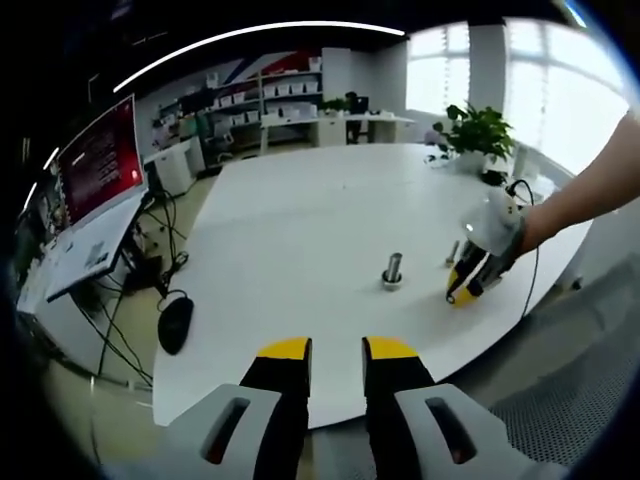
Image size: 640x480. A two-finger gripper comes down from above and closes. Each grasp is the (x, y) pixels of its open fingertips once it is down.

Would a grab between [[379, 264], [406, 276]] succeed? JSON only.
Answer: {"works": true}

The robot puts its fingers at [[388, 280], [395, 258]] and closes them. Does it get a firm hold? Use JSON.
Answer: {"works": true}

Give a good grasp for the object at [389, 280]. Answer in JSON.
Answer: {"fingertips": [[381, 268], [404, 271]]}

